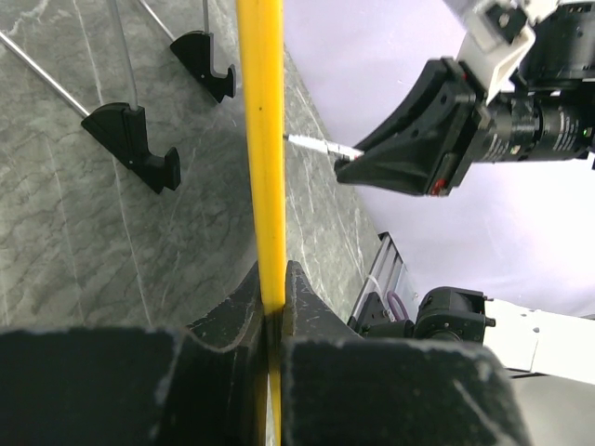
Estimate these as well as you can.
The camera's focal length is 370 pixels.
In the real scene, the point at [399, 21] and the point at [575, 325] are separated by 480 mm, point to point.
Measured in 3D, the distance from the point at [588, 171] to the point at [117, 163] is 645 mm.
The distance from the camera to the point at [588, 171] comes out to 549 mm.
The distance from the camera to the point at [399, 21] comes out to 563 mm.
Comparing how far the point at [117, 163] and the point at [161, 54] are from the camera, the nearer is the point at [117, 163].
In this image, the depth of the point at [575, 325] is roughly 360 mm.
